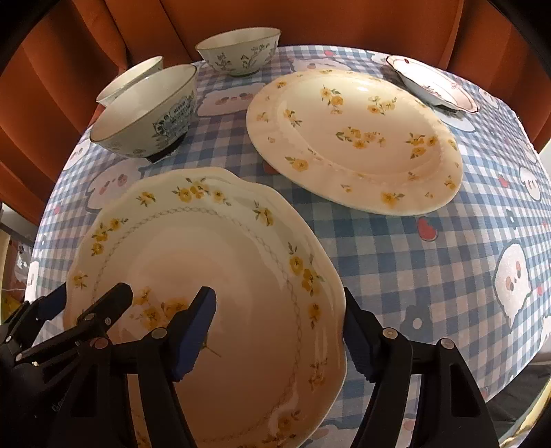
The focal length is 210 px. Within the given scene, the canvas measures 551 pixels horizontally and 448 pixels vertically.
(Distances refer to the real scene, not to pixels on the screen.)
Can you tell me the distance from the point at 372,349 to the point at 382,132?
193 mm

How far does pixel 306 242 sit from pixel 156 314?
0.114m

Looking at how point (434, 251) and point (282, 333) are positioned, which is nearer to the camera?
point (282, 333)

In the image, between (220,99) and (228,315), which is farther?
(220,99)

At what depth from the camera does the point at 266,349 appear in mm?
111

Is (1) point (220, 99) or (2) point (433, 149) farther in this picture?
(1) point (220, 99)

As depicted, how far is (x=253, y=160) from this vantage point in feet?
0.583

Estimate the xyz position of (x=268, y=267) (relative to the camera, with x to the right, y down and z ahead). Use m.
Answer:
(-0.003, 0.018, 0.123)

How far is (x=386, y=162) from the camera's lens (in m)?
0.157

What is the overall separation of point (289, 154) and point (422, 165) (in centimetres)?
11.6

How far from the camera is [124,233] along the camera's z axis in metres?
0.136

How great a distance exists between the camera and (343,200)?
0.382 feet

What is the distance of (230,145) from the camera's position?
7.42 inches

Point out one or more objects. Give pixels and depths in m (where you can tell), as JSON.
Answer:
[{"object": "table", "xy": [395, 248], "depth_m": 0.137}, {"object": "larger round flowered plate", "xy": [354, 137], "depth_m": 0.171}, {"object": "orange curtain", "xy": [310, 20]}, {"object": "scalloped plate", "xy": [214, 261], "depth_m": 0.135}, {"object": "cat drawing", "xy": [179, 118], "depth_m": 0.148}]

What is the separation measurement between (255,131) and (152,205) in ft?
0.311

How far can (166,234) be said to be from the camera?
5.53 inches

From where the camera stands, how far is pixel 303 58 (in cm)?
26.9

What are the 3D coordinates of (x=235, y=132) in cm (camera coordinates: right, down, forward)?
(-3.9, -10.5, 19.5)
